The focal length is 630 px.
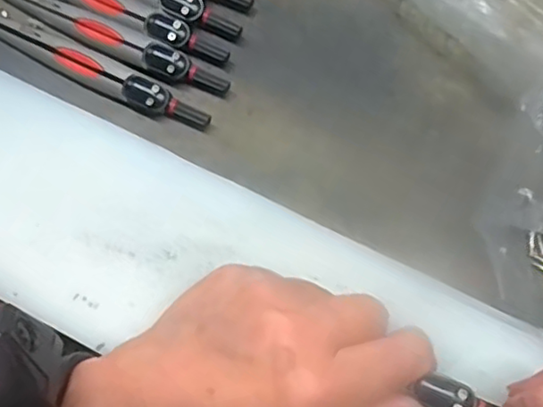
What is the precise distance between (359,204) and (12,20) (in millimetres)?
190

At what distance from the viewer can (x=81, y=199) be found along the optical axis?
0.28 metres

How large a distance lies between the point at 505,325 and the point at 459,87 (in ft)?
0.38

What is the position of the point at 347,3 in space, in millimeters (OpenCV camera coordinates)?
(36, -100, 326)

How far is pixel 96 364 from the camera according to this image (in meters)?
0.23

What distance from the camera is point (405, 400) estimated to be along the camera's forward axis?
23.4 centimetres

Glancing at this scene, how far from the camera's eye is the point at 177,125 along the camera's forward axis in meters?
0.30

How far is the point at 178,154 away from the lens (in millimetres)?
293

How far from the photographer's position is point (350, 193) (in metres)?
0.30

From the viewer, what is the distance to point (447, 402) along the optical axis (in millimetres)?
231

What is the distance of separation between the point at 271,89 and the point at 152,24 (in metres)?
0.07

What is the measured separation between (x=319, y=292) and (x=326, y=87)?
120 mm

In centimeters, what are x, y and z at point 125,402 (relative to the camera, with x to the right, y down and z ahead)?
(-5.3, 7.1, 21.6)

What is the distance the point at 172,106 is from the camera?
29.0cm

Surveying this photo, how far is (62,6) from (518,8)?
22.5 cm

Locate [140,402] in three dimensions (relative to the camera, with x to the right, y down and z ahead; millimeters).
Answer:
(-47, 71, 215)

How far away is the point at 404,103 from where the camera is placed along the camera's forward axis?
0.31 metres
